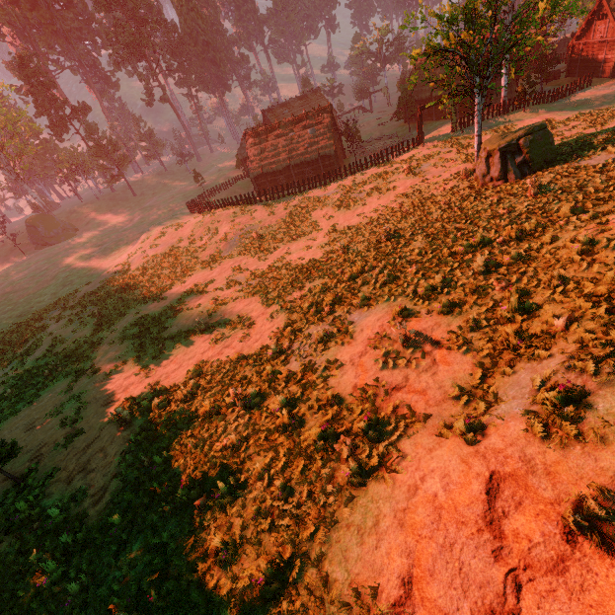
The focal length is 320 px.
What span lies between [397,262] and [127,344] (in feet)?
53.1

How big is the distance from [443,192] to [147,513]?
22.3m

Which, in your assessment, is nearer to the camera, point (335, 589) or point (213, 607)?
point (335, 589)

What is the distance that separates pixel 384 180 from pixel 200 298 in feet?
63.8

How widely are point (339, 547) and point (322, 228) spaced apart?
22.7 m

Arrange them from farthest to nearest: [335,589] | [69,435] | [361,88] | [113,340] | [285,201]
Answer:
[361,88] → [285,201] → [113,340] → [69,435] → [335,589]

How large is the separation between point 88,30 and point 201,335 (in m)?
89.5

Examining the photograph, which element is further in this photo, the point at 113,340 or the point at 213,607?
the point at 113,340

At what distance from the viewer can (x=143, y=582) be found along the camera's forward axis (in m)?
6.43

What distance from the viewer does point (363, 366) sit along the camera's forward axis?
350 inches

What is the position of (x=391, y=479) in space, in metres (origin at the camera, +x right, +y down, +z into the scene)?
(1.53, 3.14, 5.77)

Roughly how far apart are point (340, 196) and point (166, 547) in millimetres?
27795

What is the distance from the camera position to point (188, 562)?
637 cm

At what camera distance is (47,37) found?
6481 cm

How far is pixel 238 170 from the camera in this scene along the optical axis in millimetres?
60380

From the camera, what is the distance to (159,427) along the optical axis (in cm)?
1091

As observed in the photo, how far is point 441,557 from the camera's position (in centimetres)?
448

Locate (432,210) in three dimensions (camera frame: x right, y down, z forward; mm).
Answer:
(7256, -5610, 18312)

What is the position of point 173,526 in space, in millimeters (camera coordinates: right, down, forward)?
(-3120, 5086, 7318)

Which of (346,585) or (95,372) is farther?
(95,372)

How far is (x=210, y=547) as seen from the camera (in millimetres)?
6178

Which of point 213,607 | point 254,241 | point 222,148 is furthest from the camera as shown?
point 222,148

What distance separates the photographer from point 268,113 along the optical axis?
189ft
